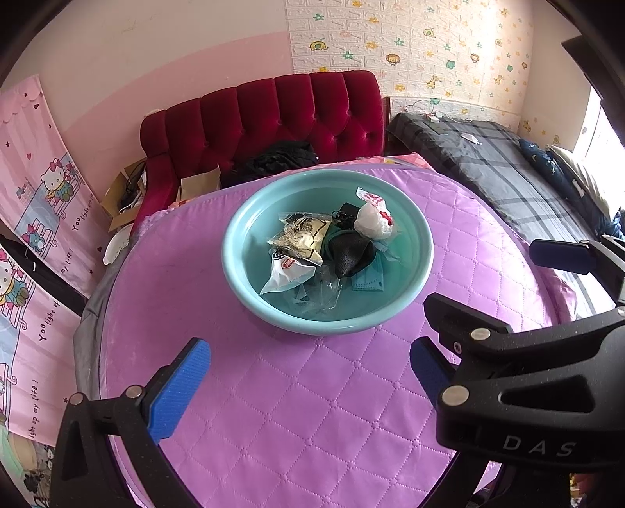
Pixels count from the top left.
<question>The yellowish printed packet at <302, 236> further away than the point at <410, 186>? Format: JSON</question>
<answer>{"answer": false}</answer>
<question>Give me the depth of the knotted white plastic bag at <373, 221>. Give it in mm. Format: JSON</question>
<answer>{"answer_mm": 302}</answer>
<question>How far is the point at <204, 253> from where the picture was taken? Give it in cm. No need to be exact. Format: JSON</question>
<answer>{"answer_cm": 41}</answer>
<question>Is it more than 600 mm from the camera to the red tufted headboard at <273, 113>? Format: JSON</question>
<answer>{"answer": true}</answer>
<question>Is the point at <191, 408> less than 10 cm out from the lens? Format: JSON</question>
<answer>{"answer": false}</answer>
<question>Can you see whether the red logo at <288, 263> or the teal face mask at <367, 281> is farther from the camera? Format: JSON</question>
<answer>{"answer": "teal face mask"}</answer>
